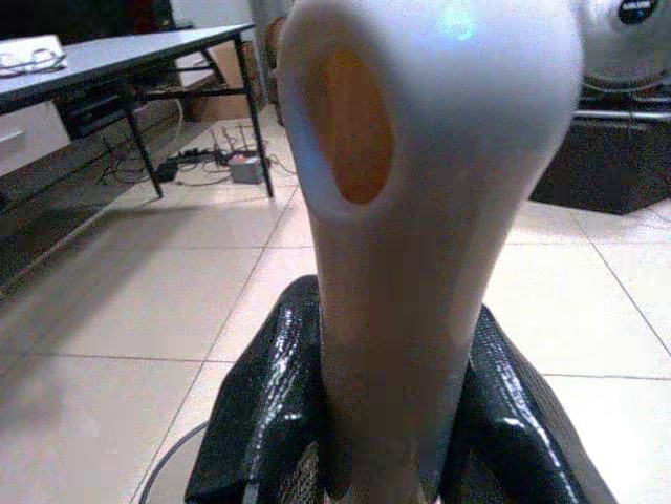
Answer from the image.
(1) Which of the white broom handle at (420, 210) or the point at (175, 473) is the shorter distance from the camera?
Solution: white broom handle at (420, 210)
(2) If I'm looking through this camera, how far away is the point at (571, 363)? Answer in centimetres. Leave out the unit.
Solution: 85.7
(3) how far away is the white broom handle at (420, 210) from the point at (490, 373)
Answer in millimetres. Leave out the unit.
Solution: 26
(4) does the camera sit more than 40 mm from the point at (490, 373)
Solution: Yes
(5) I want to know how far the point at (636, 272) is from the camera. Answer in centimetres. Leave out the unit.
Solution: 105.1
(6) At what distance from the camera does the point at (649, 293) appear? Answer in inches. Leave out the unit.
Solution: 38.9
